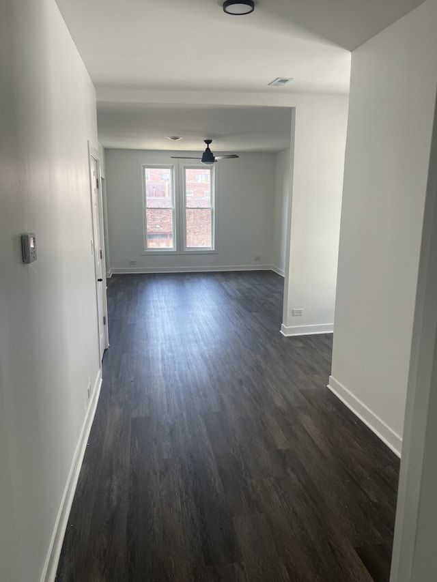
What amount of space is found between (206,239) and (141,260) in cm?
159

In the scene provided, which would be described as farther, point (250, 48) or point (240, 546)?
point (250, 48)

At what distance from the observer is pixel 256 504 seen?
2188 millimetres

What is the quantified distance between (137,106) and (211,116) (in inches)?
38.3

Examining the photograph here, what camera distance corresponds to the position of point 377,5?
2.36 m

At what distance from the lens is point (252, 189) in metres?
9.39

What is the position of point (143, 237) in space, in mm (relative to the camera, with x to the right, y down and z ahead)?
(-1684, -1188, 9141)

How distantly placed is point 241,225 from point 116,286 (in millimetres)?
3333

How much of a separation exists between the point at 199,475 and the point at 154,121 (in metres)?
4.50

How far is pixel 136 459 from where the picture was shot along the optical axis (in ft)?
8.45

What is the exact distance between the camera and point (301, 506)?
7.14 feet

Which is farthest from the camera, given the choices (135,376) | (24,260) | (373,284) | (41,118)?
(135,376)

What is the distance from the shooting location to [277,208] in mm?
9336

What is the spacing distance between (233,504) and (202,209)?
305 inches

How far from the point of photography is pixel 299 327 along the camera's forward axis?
16.6 feet

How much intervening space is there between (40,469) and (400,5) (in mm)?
3044

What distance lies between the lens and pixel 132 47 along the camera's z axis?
9.75ft

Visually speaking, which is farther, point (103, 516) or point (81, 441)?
point (81, 441)

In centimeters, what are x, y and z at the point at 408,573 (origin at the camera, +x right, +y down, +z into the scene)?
(51, 75, 109)

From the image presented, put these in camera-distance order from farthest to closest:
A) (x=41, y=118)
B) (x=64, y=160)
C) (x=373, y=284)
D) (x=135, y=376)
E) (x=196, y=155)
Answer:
(x=196, y=155)
(x=135, y=376)
(x=373, y=284)
(x=64, y=160)
(x=41, y=118)

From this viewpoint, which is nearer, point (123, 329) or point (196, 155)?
point (123, 329)

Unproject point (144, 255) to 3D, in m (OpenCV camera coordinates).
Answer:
(-1.67, -0.80, 9.26)

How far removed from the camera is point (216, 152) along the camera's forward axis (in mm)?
9016
